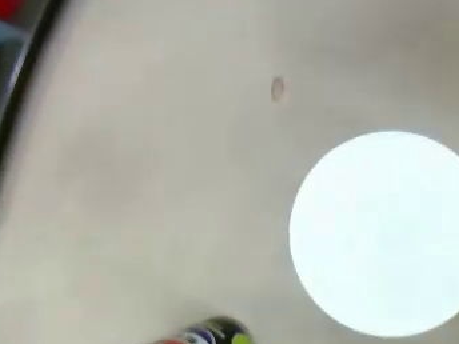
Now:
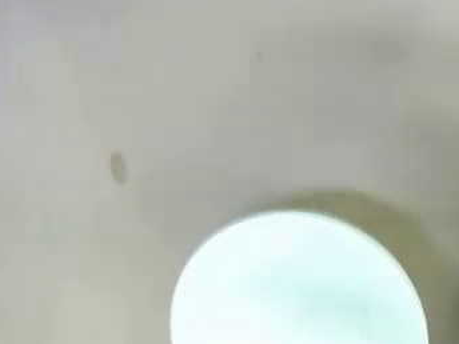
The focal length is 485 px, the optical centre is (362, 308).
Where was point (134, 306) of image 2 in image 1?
[244, 196]
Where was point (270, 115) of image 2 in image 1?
[411, 87]
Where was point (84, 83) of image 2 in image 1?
[272, 19]
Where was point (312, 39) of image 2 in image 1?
[457, 47]
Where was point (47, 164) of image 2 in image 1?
[213, 67]
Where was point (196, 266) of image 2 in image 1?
[338, 155]
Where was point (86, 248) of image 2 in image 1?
[220, 140]
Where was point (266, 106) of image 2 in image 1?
[410, 80]
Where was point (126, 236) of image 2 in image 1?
[261, 140]
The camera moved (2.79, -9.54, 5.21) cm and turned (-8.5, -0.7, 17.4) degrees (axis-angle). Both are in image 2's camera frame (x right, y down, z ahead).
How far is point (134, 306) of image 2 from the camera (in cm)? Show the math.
Match in image 1: (244, 196)
Lens distortion: too large to triangulate
Depth ~ 26.2 cm
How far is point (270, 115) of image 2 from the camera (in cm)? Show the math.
Match in image 1: (411, 87)
Lens distortion: too large to triangulate
Depth ~ 21.3 cm
